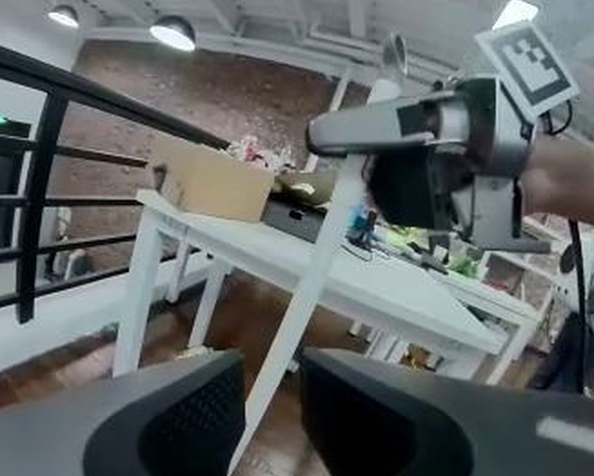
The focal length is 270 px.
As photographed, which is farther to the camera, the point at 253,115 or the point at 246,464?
the point at 253,115

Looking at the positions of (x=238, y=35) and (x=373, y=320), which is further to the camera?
(x=238, y=35)

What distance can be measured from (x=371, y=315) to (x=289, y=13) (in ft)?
11.924

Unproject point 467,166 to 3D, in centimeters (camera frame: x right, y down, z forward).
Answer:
(11.9, -4.8, 17.1)

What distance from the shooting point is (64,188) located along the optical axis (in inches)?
177.11

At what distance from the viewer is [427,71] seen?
2.687 metres

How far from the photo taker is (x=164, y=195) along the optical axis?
566 mm

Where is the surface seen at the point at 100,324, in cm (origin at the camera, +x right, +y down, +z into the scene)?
(-89.1, 41.1, 106.0)

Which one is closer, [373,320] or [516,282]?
[373,320]

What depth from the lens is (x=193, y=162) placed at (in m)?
0.502

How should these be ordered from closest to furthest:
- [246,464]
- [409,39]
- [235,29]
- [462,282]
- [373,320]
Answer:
[373,320], [246,464], [462,282], [409,39], [235,29]

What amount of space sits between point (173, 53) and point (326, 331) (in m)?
4.689

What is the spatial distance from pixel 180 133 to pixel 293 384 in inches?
52.77

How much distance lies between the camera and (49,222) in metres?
4.627

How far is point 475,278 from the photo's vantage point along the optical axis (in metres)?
1.453

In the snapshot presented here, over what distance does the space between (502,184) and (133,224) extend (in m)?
4.981

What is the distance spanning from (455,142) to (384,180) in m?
0.062

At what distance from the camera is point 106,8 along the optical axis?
366.3cm

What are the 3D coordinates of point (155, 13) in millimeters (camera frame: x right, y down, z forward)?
(-2510, -4063, 3669)

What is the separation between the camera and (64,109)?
24.27 inches

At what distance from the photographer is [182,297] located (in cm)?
161.7

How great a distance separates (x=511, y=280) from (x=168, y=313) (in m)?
3.839

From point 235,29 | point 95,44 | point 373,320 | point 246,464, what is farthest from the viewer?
point 95,44
